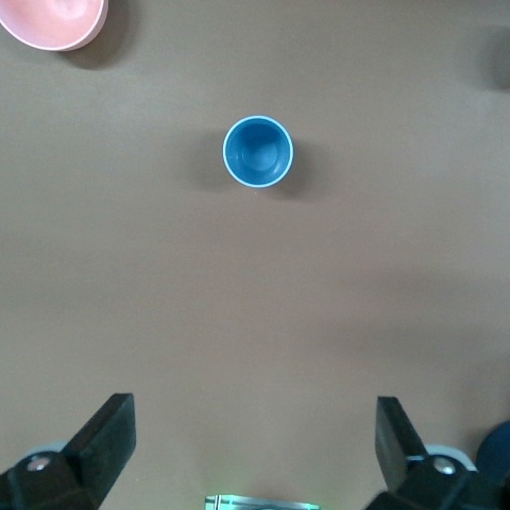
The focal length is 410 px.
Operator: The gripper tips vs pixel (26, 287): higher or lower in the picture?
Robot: lower
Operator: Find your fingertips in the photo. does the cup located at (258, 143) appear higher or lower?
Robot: higher
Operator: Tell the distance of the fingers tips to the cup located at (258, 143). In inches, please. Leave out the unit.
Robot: 17.7
